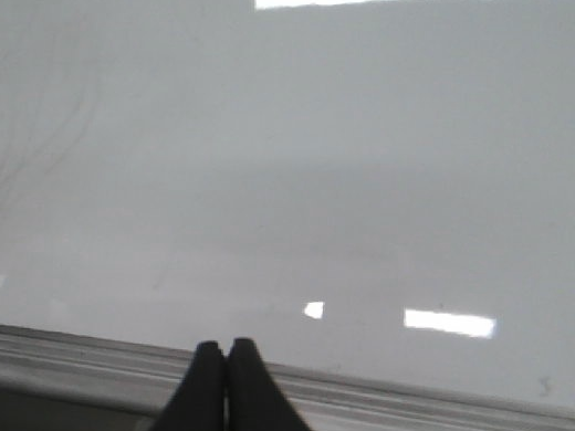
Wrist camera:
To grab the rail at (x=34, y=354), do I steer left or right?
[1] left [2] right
1
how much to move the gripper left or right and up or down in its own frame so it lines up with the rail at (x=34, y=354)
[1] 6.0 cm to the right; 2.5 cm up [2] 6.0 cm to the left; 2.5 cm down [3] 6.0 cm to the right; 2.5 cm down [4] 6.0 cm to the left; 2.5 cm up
2
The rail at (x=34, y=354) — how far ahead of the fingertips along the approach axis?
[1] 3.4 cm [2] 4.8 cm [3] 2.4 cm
2
